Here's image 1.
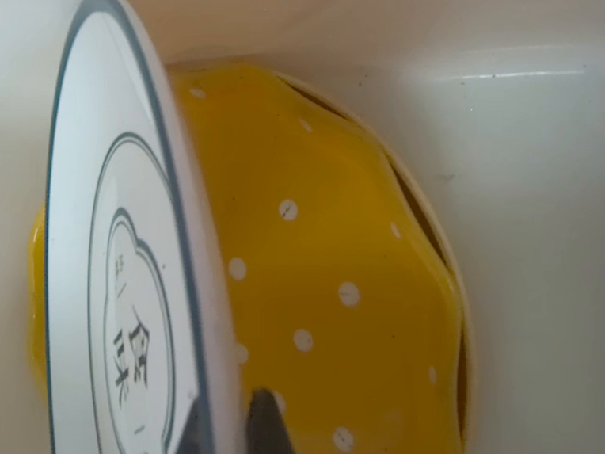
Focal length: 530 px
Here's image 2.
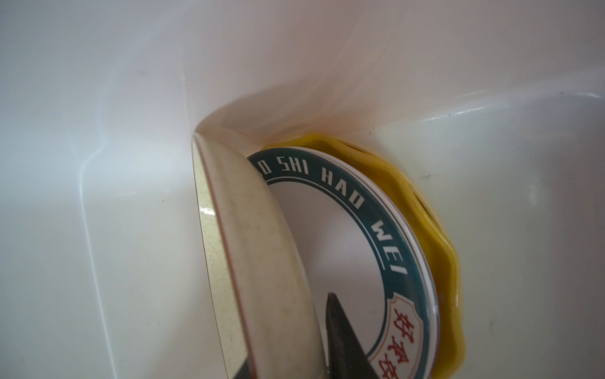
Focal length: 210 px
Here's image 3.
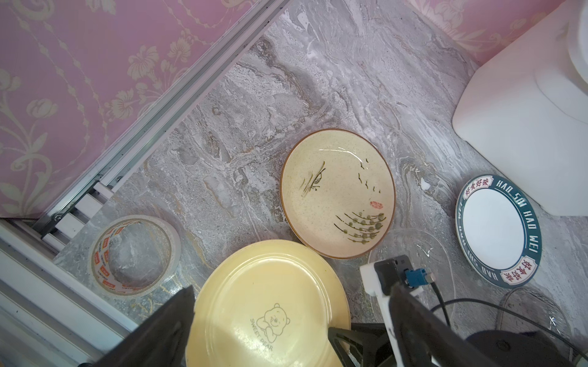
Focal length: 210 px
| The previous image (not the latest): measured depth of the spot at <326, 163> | 0.121m |
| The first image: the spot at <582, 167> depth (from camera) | 0.197m |
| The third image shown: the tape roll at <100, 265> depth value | 0.237m |
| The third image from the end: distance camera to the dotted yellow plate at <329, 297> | 0.207m |
